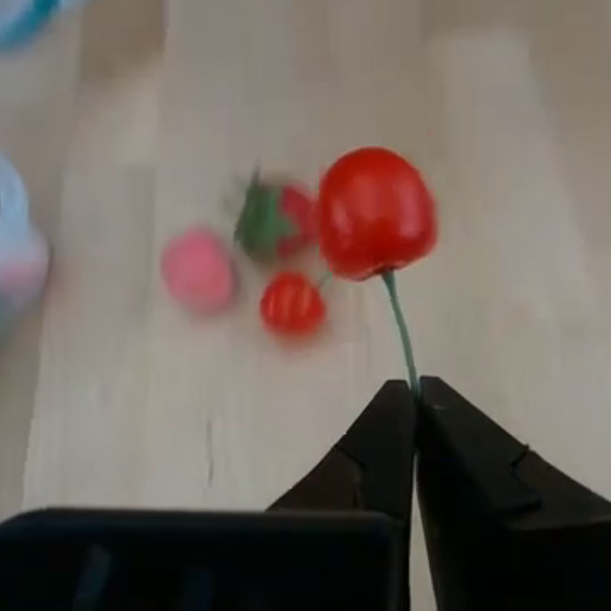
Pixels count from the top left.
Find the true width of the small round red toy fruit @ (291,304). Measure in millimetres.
Looks like 24 mm.
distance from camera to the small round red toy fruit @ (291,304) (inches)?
I'd estimate 8.2 in.
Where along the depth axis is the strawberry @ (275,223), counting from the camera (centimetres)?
It's 21.8 cm away.
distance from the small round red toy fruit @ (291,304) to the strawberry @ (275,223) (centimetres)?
They're about 3.5 cm apart.
